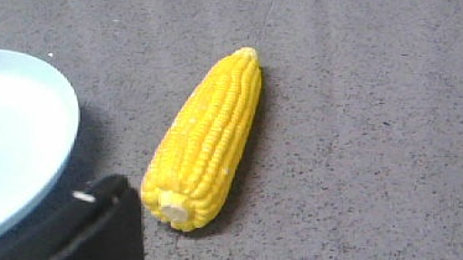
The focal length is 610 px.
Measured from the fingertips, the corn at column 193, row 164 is 25.7 centimeters away.
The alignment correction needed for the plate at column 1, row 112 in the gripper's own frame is 25.1 centimeters to the left and 14.5 centimeters down.
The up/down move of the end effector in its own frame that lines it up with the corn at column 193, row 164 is 12.0 centimeters down.
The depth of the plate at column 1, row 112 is 48.0 centimeters.
